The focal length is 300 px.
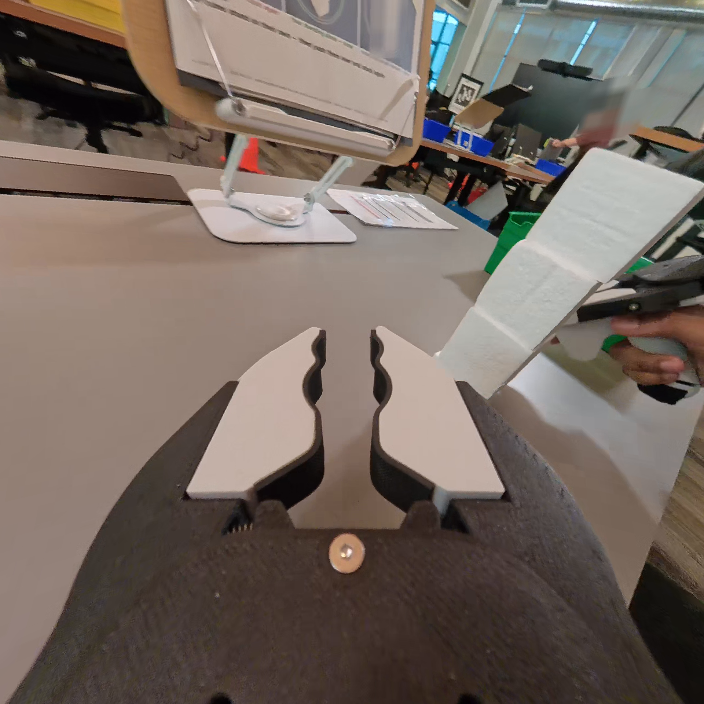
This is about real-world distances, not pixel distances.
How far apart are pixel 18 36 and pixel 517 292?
1.858 m

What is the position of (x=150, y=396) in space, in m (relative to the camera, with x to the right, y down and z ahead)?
(-0.135, 0.030, 0.198)

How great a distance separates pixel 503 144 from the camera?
3488mm

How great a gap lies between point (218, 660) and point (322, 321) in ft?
0.919

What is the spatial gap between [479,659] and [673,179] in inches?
7.37

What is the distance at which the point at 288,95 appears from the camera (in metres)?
0.299

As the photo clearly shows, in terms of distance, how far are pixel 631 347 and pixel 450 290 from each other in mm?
225

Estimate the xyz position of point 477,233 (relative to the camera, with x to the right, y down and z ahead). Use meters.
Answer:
(0.314, -0.297, 0.741)

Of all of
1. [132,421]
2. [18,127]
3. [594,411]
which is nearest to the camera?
[132,421]

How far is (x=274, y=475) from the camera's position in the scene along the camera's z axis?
6.6 centimetres

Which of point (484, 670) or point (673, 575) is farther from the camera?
point (673, 575)

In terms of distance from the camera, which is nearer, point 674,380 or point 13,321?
point 13,321

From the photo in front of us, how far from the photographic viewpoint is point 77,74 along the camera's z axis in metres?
1.241

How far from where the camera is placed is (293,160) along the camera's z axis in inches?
140.77

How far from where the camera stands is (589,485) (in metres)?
0.248

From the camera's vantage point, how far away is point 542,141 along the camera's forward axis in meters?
4.855

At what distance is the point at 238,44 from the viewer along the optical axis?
0.265m
